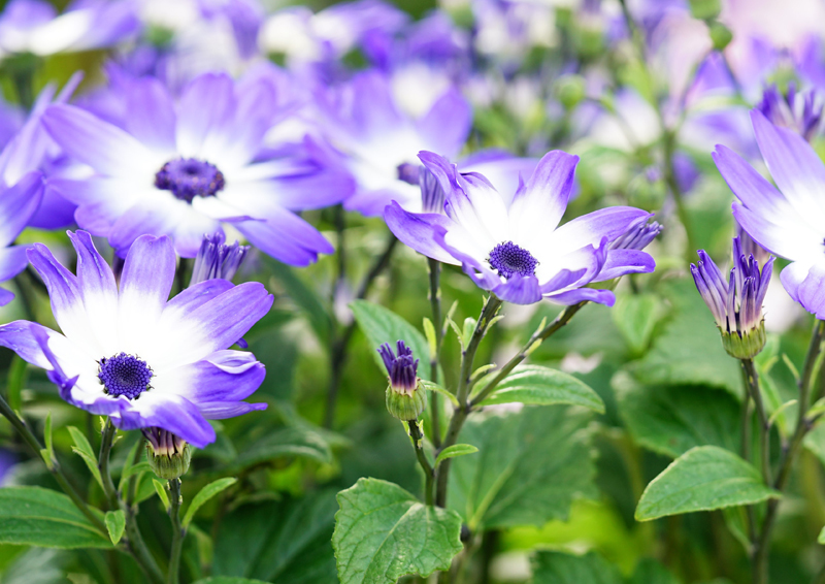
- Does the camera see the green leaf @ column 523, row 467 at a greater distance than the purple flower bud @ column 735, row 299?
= yes
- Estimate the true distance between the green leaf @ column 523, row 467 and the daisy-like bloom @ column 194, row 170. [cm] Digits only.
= 9.3
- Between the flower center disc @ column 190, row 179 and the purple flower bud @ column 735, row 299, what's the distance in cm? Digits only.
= 10.9
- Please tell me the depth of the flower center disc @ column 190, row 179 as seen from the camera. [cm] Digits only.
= 23.7
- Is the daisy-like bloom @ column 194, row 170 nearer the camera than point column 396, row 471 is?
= yes
